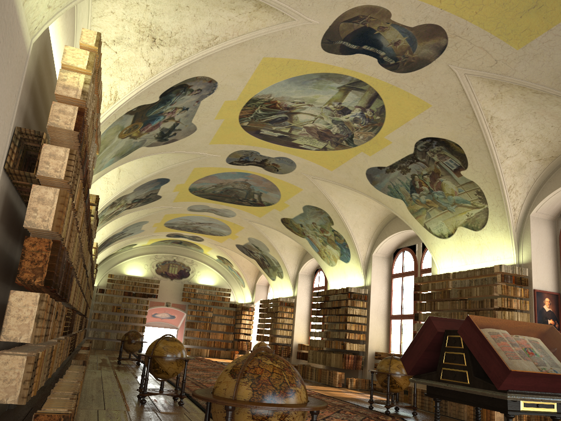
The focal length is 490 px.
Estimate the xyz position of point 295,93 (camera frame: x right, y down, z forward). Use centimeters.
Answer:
(37, -313, 1200)

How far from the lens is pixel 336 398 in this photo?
559 inches

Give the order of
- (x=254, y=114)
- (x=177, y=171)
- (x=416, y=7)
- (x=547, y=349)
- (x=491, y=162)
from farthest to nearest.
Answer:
1. (x=177, y=171)
2. (x=254, y=114)
3. (x=491, y=162)
4. (x=416, y=7)
5. (x=547, y=349)

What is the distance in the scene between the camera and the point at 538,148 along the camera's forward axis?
1171cm

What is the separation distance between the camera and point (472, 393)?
523 cm

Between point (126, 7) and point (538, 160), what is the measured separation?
996 cm

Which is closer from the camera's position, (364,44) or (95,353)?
(364,44)

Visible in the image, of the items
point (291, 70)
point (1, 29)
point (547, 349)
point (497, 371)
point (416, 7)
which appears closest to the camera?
point (1, 29)

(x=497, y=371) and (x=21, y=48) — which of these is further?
(x=497, y=371)

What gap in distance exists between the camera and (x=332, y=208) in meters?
18.9

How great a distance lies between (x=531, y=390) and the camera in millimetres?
4948

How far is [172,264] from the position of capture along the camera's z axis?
34614mm

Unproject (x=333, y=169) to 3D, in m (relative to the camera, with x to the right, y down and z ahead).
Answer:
(1.78, -1.70, 16.17)

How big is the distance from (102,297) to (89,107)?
28157mm

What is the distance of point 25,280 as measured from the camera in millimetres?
4861

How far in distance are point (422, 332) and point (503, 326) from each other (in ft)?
3.30

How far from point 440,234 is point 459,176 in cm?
258

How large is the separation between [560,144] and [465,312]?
188 inches

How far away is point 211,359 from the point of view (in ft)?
102

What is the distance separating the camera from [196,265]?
3517 cm

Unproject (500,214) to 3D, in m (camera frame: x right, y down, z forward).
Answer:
(5.79, -0.16, 12.80)

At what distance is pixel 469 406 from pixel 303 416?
906cm

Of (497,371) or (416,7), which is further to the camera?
(416,7)
